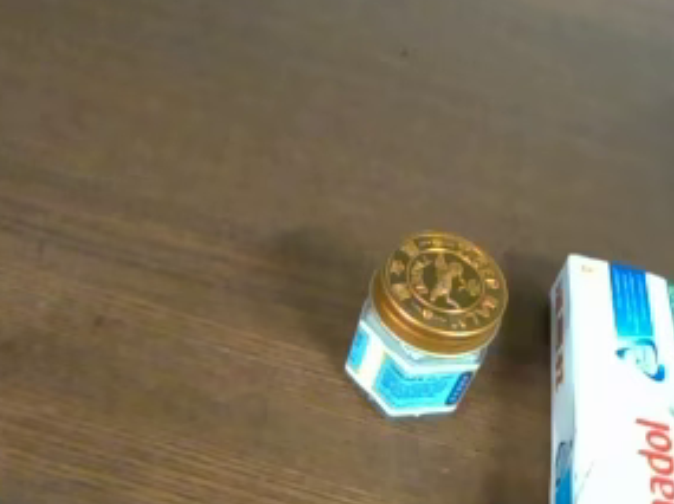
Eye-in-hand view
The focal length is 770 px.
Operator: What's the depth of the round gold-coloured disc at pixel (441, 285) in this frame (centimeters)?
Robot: 22.4 cm
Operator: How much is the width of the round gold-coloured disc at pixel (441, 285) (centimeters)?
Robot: 3.8 cm
